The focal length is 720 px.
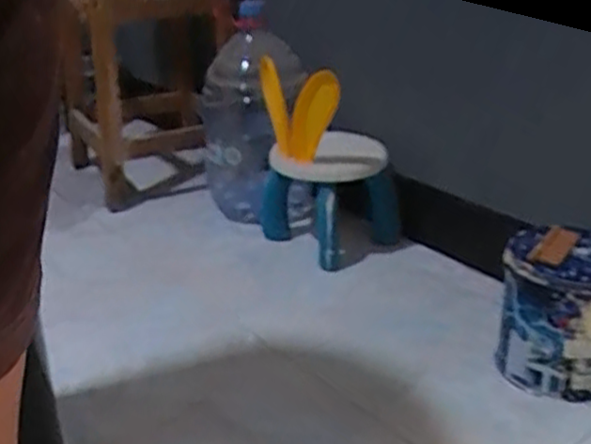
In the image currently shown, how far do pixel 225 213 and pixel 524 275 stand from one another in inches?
32.51

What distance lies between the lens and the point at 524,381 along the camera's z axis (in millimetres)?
1105

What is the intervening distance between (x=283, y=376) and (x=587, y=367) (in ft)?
1.47

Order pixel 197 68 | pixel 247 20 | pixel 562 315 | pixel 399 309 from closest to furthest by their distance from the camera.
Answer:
pixel 562 315 < pixel 399 309 < pixel 247 20 < pixel 197 68

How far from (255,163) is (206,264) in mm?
263

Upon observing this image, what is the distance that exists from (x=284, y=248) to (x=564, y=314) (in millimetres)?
663

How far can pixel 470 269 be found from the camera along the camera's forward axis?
1.43 metres

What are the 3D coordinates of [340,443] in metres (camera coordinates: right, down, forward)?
(0.063, 0.311, 1.020)

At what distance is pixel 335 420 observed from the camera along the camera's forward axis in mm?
1058

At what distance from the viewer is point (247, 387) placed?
1.13 m

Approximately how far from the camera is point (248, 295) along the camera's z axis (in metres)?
1.50

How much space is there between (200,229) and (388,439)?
2.791 feet

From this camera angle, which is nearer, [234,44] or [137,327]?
[137,327]

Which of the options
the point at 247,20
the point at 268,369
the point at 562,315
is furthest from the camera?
the point at 247,20

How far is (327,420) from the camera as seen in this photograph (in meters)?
1.06

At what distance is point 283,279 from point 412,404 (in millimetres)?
477

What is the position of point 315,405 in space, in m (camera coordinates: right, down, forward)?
(0.029, 0.276, 1.088)

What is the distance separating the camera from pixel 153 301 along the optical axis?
1.53m

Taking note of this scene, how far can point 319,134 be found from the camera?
4.334 ft

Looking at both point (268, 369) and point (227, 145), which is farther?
point (227, 145)

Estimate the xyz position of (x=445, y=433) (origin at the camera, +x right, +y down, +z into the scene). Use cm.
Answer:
(20.9, 29.3, 101.3)

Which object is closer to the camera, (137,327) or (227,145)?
(137,327)

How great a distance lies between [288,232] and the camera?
5.132ft
